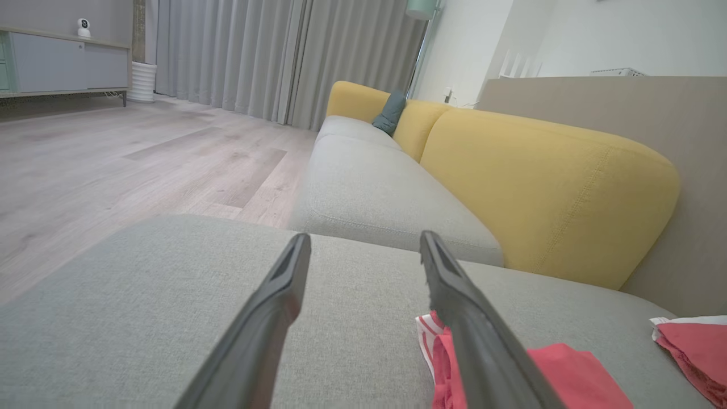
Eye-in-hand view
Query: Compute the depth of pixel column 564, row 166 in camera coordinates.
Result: 0.661 m
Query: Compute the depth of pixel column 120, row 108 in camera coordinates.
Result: 2.314 m
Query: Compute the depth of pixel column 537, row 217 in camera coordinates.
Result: 0.704 m
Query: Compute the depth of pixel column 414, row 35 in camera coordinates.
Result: 3.320 m
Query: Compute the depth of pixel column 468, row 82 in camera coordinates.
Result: 1.971 m
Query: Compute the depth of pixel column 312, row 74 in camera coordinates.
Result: 3.401 m
